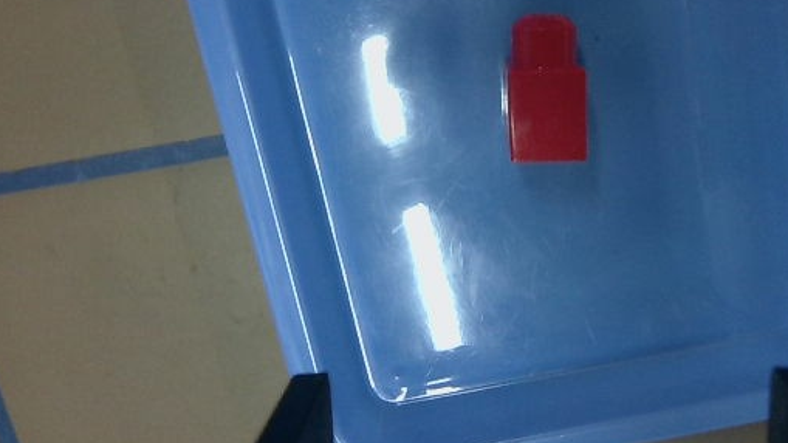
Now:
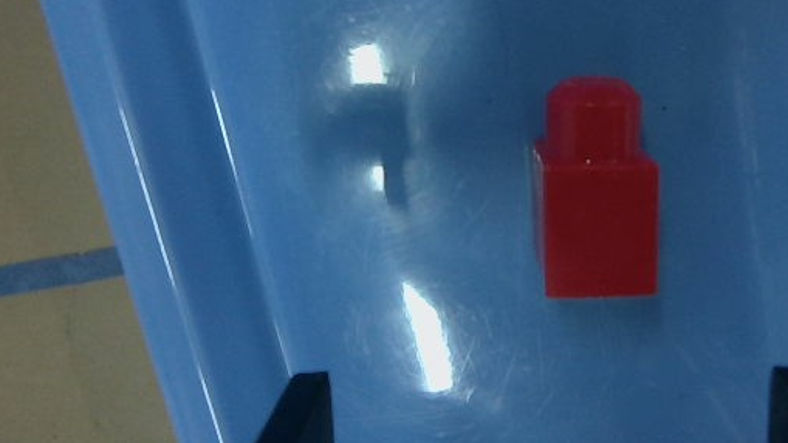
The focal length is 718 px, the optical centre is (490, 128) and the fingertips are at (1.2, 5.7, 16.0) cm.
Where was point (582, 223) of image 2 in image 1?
[535, 109]
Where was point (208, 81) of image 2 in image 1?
[279, 18]
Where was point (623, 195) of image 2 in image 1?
[562, 90]
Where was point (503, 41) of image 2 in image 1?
out of view
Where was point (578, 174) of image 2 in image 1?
[531, 76]
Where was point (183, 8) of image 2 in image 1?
out of view
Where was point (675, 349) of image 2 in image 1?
[610, 213]
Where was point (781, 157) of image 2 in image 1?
[679, 74]
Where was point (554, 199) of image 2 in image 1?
[515, 93]
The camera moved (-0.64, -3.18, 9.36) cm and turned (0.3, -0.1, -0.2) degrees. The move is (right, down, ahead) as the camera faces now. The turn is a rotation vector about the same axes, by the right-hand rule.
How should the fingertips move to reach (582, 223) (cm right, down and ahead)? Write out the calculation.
Match in image 1: (535, 109)
Lens distortion: small
With the camera's turn undone = (535, 109) rotated by (-0.3, 0.1, 0.2) degrees = (536, 113)
Shift in y = 113 − 223 = -110 px
Pixels from centre = 113 − 128 = -15 px
Depth = (focal length × move down − pixels from centre × move ahead) ÷ shift = (718 × (-3.18) − (-15) × 9.36) ÷ (-110) = (-2283.24 − (-140.4)) ÷ (-110) = -2142.84 ÷ (-110) = 19.5 cm
Right of the camera = (x − centre x) × depth ÷ focal length = (582 − 490) × 19.5 ÷ 718 = 2.5 cm
Down from the camera = (y − centre y) × depth ÷ focal length = (223 − 128) × 19.5 ÷ 718 = 2.6 cm
Offset = (right, down, depth) − fingertips = (2.5, 2.6, 19.5) − (1.2, 5.7, 16.0) = (1.3, -3.1, 3.5) cm
Between the fingers? no
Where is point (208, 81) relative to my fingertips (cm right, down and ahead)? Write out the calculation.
Match in image 1: (279, 18)
Lens distortion: small
With the camera's turn undone = (279, 18) rotated by (-0.3, 0.1, 0.2) degrees = (281, 21)
Shift in x = 281 − 208 = 73 px
Pixels from centre = 281 − 490 = -209 px
Depth = (focal length × move right − pixels from centre × move ahead) ÷ shift = (718 × (-0.64) − (-209) × 9.36) ÷ 73 = (-459.52 − (-1956.24)) ÷ 73 = 1496.72 ÷ 73 = 20.5 cm
Right of the camera = (x − centre x) × depth ÷ focal length = (208 − 490) × 20.5 ÷ 718 = -8.1 cm
Down from the camera = (y − centre y) × depth ÷ focal length = (81 − 128) × 20.5 ÷ 718 = -1.3 cm
Offset = (right, down, depth) − fingertips = (-8.1, -1.3, 20.5) − (1.2, 5.7, 16.0) = (-9.3, -7.0, 4.5) cm
Between the fingers? no
